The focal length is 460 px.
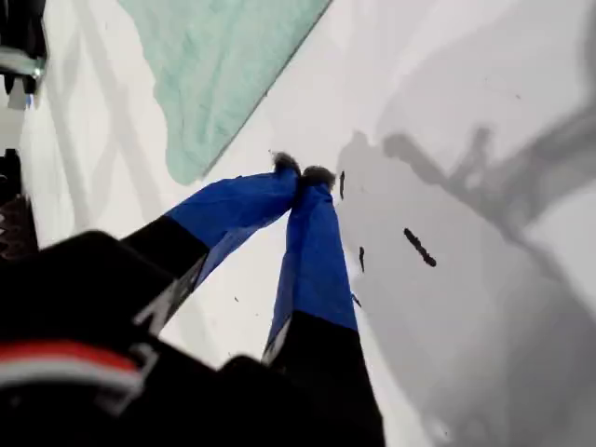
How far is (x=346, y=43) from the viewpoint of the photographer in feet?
0.561

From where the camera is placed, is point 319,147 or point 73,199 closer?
point 319,147

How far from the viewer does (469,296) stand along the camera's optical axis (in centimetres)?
14.6

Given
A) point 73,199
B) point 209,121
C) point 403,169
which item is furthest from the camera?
point 73,199

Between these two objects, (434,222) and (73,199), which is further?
(73,199)

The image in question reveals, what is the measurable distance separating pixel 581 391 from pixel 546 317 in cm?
2.1

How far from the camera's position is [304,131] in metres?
0.193

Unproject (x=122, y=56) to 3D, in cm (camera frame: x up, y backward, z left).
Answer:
(11.3, -31.2, 11.7)

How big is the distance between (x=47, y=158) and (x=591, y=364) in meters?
0.515

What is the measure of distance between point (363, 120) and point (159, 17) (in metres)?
0.145

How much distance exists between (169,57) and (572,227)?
0.212 meters

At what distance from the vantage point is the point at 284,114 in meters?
0.202

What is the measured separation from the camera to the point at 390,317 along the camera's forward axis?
0.561 ft

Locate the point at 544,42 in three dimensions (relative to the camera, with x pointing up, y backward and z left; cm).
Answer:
(4.8, -12.2, -6.6)

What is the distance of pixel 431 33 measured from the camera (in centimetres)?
14.5

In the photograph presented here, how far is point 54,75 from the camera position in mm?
438

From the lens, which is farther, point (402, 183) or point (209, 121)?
point (209, 121)

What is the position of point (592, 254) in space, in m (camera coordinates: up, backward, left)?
(-0.008, -0.119, -0.077)

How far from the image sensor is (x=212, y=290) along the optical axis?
0.270 meters

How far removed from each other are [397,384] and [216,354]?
13.4 cm

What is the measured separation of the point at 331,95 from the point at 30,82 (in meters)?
0.427

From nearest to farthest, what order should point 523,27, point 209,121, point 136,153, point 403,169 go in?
point 523,27
point 403,169
point 209,121
point 136,153

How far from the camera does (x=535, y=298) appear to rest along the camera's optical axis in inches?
5.19
